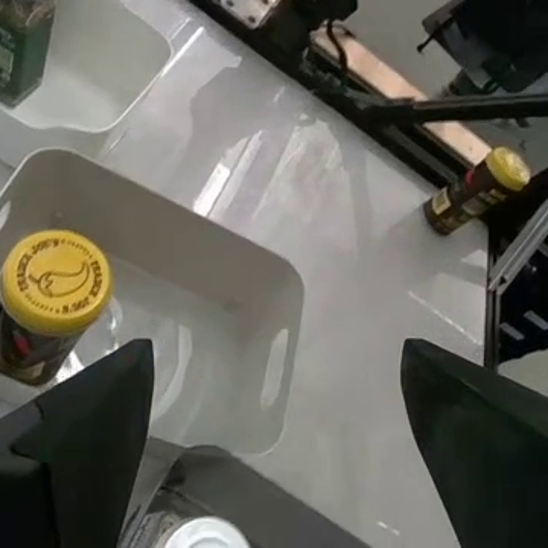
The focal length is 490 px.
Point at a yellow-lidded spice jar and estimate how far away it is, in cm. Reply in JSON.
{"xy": [57, 276], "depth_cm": 22.6}
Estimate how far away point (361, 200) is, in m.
0.549
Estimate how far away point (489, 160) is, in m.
0.513
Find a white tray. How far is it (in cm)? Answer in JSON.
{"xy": [107, 50], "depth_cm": 40.5}
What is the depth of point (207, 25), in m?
0.559
